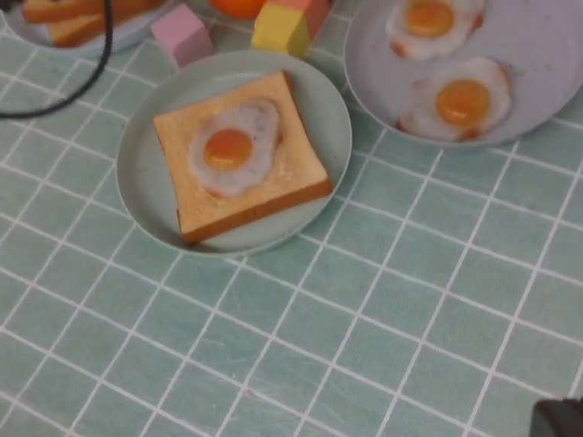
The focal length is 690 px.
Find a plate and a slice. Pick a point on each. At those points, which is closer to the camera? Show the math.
Plate: at (218, 73), depth ≈ 57.8 cm
Slice: at (296, 183), depth ≈ 50.8 cm
Compare the depths: 50.8 < 57.8
Answer: slice
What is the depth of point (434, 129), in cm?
52.2
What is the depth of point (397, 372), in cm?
45.7
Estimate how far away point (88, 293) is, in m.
0.527
